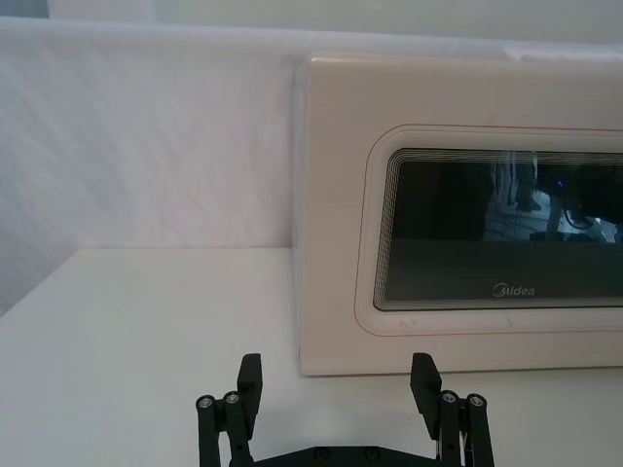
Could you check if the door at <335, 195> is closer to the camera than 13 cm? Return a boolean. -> false
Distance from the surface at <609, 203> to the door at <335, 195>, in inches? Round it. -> 8 in
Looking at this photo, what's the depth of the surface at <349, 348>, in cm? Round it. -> 31 cm
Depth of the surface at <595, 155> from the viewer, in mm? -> 259 mm
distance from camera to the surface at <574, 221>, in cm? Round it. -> 28 cm
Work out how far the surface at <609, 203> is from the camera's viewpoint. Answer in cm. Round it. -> 28 cm
